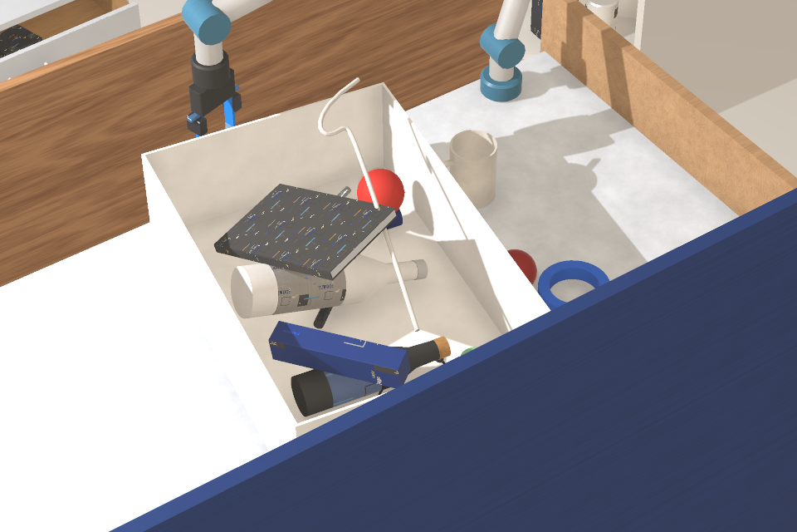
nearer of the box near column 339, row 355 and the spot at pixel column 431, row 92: the box near column 339, row 355
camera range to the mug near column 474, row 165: 305cm
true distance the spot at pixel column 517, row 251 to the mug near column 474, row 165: 18cm
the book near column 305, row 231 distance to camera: 285cm
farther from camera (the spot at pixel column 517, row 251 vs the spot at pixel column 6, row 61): the spot at pixel column 6, row 61
